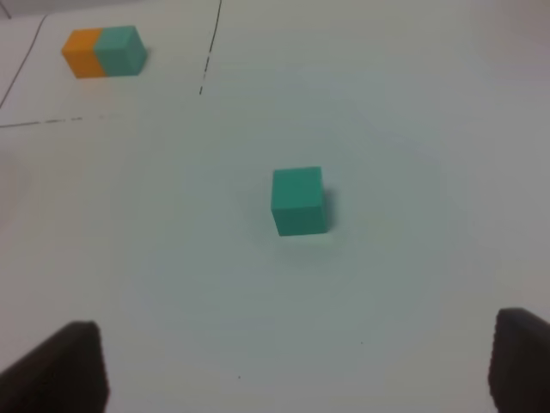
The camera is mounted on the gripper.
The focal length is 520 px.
<question>How big is the sideways gap from the hand to the teal cube at (298, 200), and which way? (in cm)</question>
<answer>Right: 1.6 centimeters</answer>
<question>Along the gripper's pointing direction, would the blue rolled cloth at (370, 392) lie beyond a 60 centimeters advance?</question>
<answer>I don't see the blue rolled cloth anywhere in the frame.</answer>
